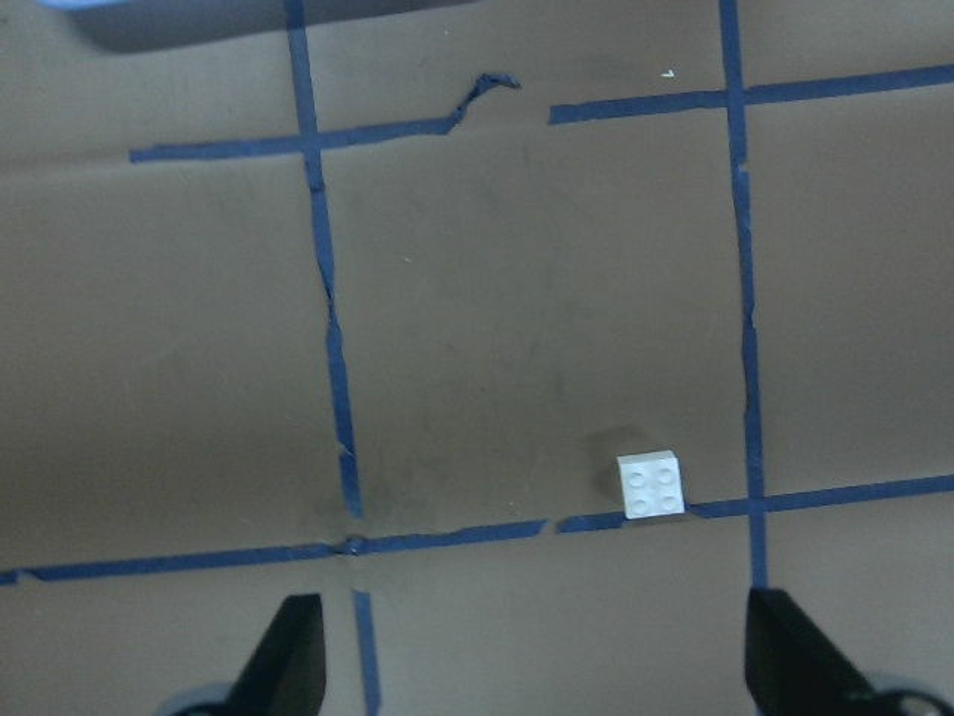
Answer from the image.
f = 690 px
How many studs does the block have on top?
Four studs
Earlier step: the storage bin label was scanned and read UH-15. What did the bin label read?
The storage bin label read UH-15.
How far forward, along the gripper's axis, is the small block @ column 655, row 484 from the tips of the jaws, in millimetres? Reply in plain English.
Roughly 222 mm ahead of the tips.
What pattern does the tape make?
The strips of tape cross to form a rough grid.
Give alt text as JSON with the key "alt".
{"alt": "A small white studded block on a brown surface marked with worn blue tape, with dark gripper fingers at the bottom edge."}
